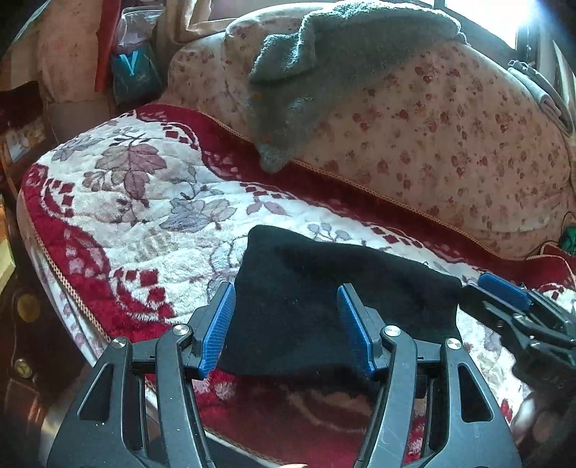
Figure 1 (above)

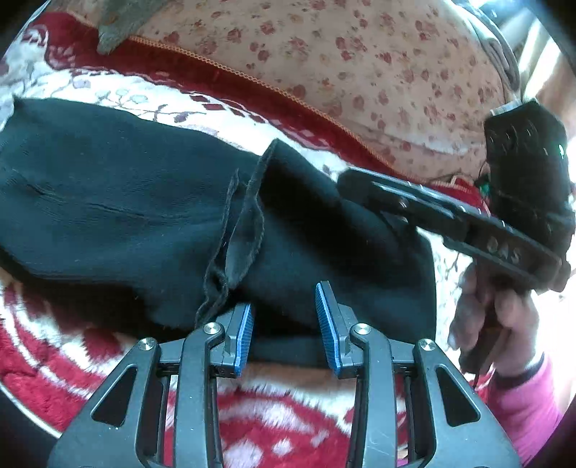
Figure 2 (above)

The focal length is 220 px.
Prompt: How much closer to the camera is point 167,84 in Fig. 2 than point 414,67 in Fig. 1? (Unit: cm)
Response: 11.5cm

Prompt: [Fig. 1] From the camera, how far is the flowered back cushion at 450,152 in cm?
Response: Roughly 38.3cm

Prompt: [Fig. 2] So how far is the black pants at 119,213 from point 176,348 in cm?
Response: Roughly 8.5cm

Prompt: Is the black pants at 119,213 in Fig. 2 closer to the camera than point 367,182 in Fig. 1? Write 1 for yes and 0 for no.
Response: 1

